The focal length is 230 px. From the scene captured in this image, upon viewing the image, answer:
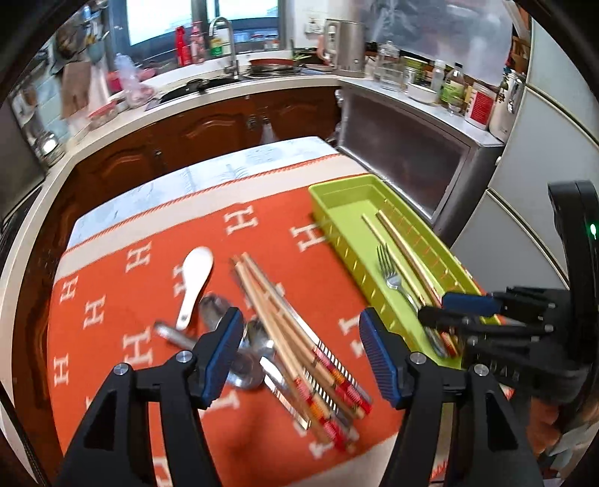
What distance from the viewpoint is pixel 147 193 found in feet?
1.338

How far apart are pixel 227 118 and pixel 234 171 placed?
0.444 m

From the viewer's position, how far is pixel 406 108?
560 mm

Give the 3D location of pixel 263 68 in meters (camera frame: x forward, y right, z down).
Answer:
(0.780, -0.155, -0.834)

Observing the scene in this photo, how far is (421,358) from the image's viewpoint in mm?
69

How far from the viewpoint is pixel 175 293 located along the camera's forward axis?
262 mm

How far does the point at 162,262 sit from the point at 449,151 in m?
0.743

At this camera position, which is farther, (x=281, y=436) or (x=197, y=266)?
(x=197, y=266)

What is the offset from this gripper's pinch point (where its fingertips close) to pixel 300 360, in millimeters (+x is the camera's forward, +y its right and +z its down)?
(81, 3, 70)

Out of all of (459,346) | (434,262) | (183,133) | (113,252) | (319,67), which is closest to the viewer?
(459,346)

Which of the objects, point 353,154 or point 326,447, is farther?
point 353,154

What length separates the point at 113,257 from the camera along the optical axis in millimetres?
296

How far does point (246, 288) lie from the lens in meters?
0.261

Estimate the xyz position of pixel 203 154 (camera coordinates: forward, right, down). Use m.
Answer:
(0.765, -0.361, -0.379)

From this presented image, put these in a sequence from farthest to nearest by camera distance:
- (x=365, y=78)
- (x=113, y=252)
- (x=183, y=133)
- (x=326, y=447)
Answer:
1. (x=365, y=78)
2. (x=183, y=133)
3. (x=113, y=252)
4. (x=326, y=447)

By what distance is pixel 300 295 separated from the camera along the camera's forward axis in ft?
0.872

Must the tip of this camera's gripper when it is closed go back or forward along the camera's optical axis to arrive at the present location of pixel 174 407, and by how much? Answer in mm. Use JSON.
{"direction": "back", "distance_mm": 82}

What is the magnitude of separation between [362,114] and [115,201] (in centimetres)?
88.5

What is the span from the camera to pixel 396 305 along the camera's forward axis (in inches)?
9.94

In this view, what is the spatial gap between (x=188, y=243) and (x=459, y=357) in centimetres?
39.6

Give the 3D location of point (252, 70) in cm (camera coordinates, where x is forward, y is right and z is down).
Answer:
(80.7, -21.3, -85.3)

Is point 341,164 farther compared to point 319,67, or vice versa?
point 319,67

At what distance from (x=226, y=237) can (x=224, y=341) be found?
0.252 m

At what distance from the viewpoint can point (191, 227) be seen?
33.4 cm

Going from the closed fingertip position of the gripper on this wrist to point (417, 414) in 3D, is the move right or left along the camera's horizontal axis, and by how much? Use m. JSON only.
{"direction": "right", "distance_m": 0.033}

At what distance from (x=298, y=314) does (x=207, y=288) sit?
117mm

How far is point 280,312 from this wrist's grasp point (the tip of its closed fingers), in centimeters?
12.4
